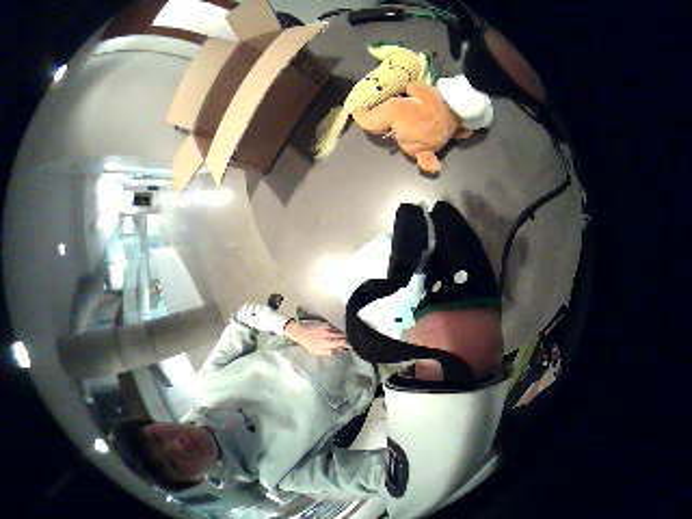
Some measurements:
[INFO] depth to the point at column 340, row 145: 0.28 m.
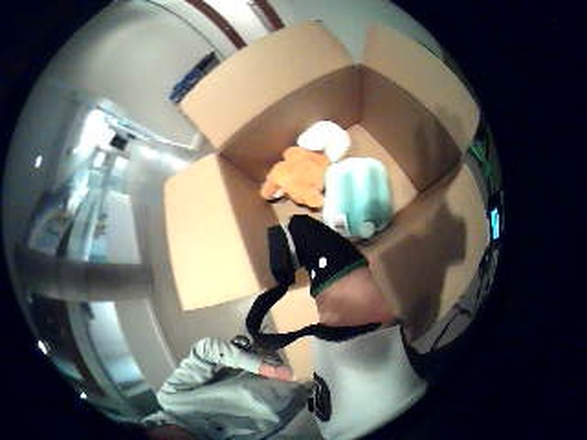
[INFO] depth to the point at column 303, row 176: 0.22 m.
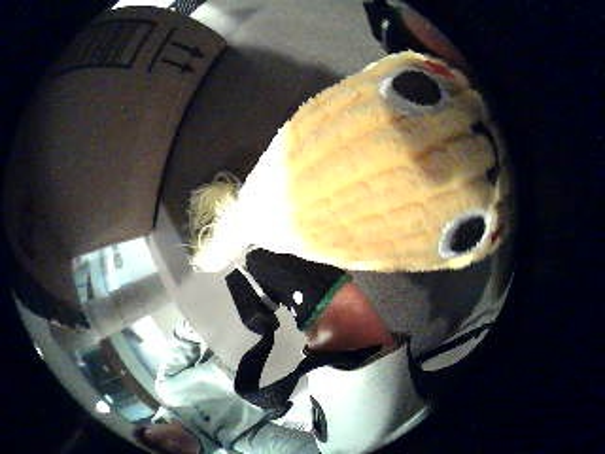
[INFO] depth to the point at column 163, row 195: 0.17 m.
